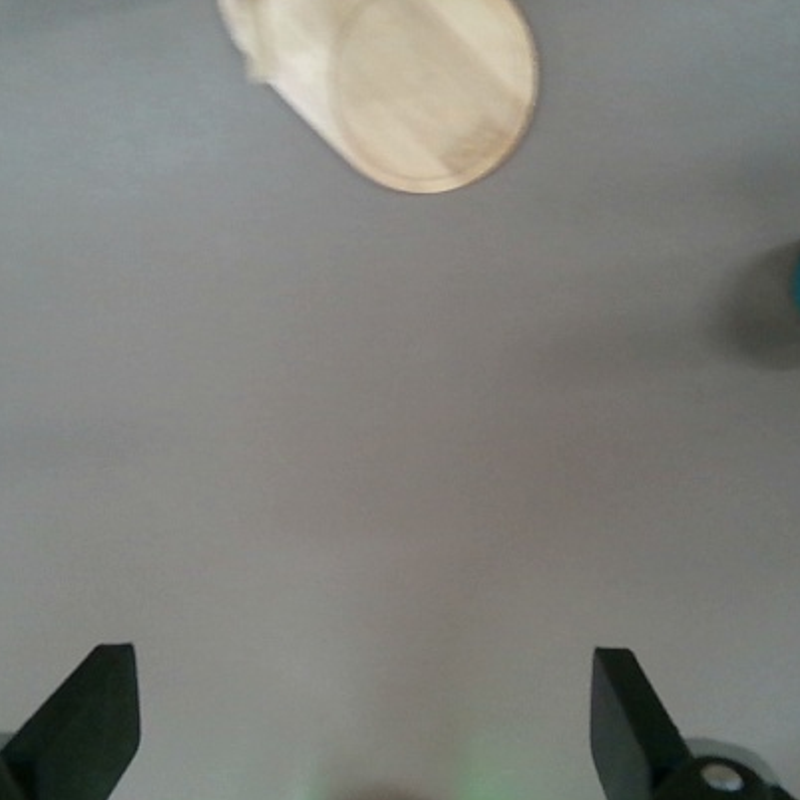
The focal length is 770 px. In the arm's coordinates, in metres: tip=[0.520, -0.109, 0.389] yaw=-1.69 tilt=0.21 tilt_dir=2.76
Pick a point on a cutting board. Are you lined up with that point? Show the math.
Cutting board: pixel (373, 24)
Going straight down, the gripper lands at: (427, 326)
Error right in the picture ≈ -0.030 m
Error up in the picture ≈ 0.193 m
Picture right, in the arm's axes = (cos(yaw), sin(yaw)) = (cos(-1.69), sin(-1.69)) = (-0.119, -0.993)
Picture up, in the arm's axes = (-sin(yaw), cos(yaw)) = (0.993, -0.119)
Move = error right * picture right + error up * picture up = -0.030 * (-0.119, -0.993) + 0.193 * (0.993, -0.119) = (0.195, 0.007) m
Goal = tip + move = (0.520, -0.109) + (0.195, 0.007) = (0.715, -0.102) m
Distance to move = sqrt(0.195^2 + 0.007^2) = 0.195 m
Lined up (within 0.02 m)? 0.195 >= 0.02, so no
